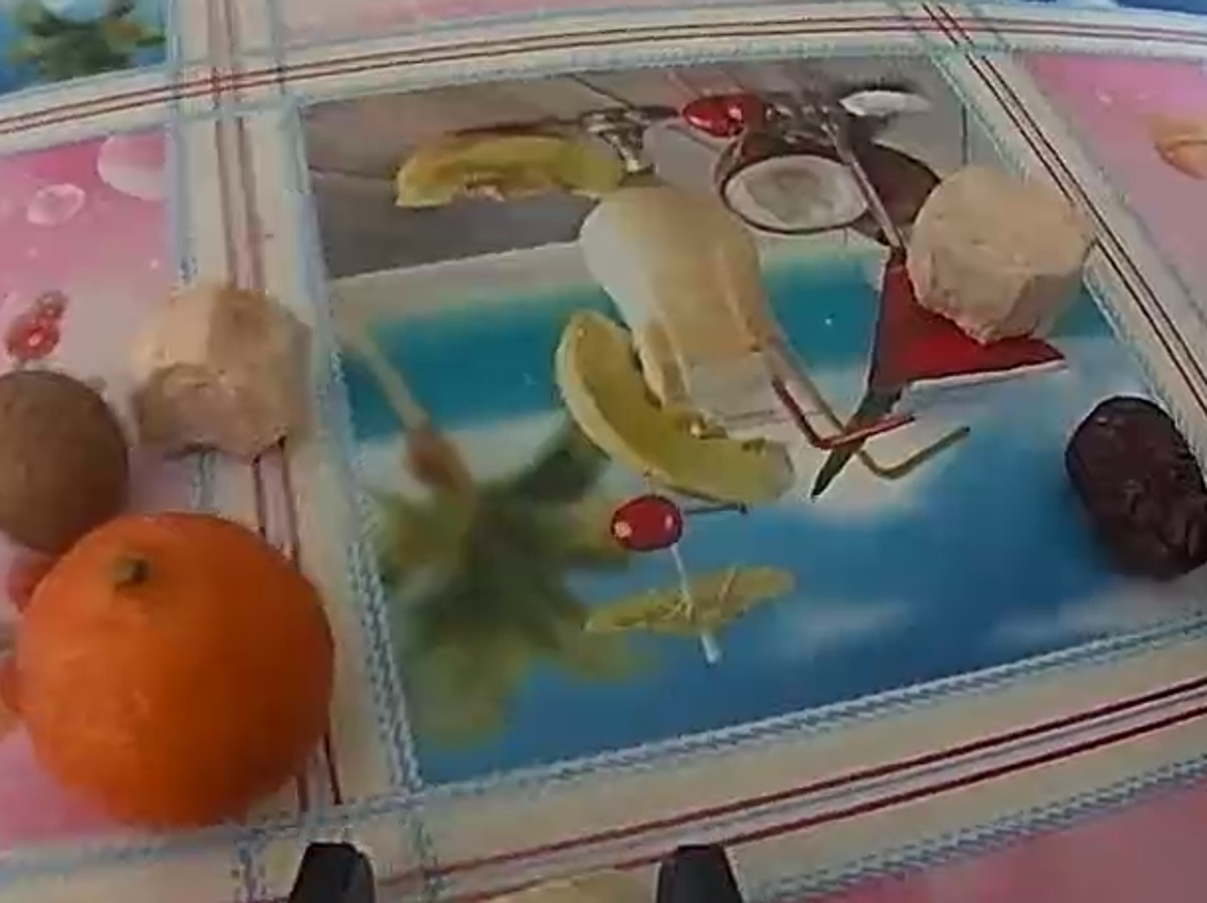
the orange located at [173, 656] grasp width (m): 0.032
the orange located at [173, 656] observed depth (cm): 11.3
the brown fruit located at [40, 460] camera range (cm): 14.1
